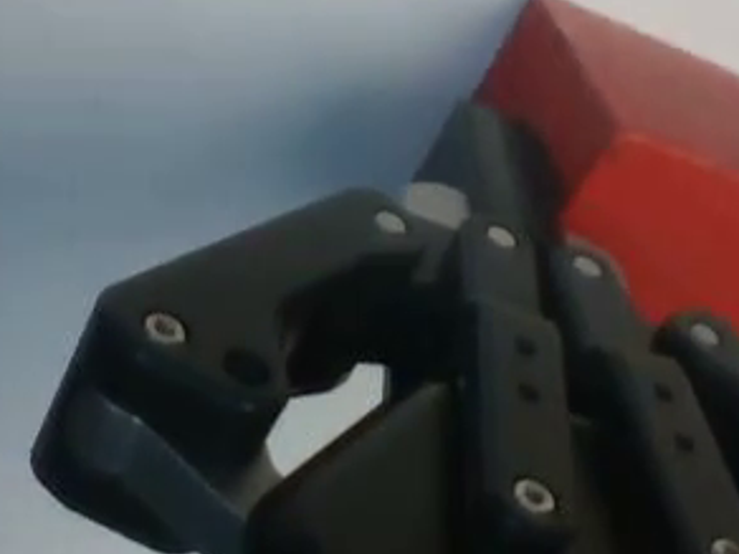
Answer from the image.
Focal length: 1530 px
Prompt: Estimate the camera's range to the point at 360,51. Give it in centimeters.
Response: 28.2

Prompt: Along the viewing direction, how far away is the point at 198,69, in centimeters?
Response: 27.8

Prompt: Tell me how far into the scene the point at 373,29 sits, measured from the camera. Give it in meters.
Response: 0.280

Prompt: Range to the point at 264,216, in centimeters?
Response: 29.9

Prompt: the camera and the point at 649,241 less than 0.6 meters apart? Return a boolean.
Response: true

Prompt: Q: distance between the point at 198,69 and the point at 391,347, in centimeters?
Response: 10.2

